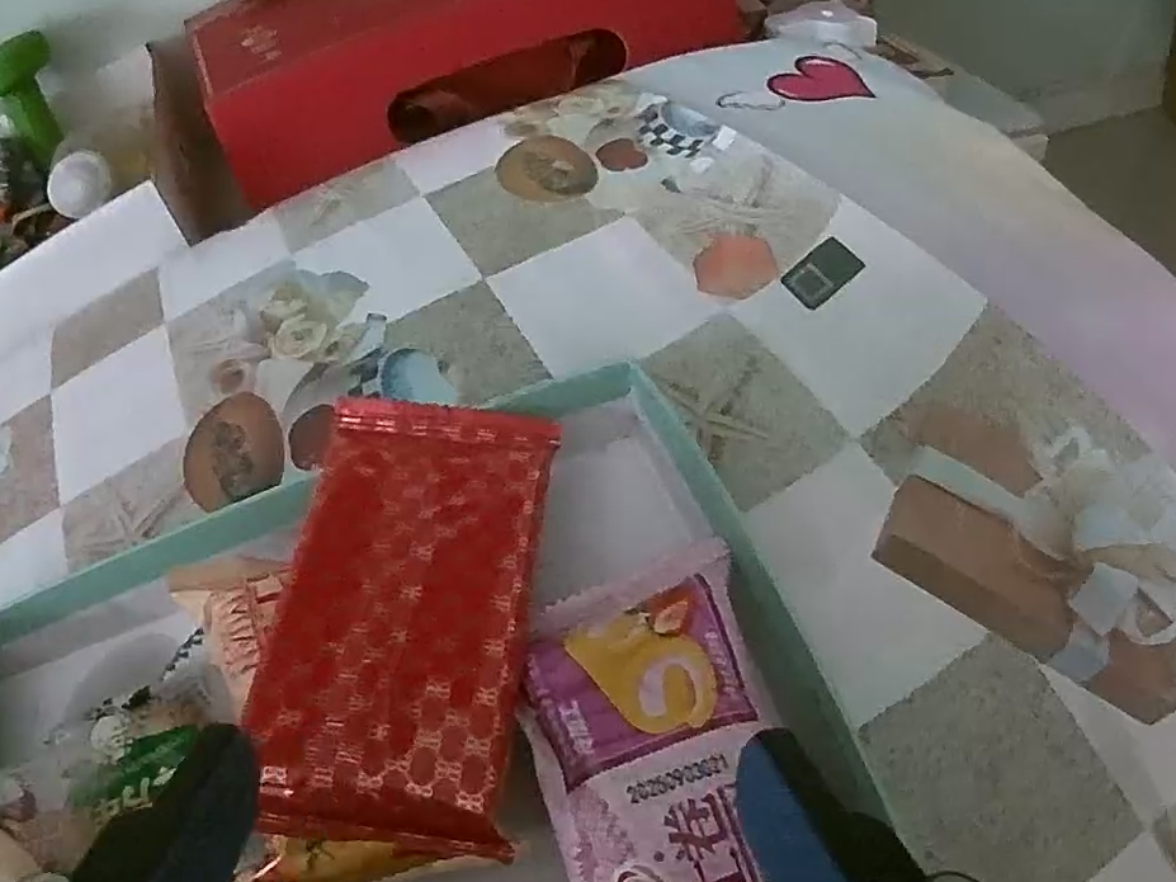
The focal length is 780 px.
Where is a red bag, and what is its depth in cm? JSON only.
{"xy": [388, 680], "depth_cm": 15.6}
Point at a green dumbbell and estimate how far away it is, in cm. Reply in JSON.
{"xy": [8, 72], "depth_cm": 42.6}
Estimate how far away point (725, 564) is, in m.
0.176
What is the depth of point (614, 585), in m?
0.183
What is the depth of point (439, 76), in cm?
38.9
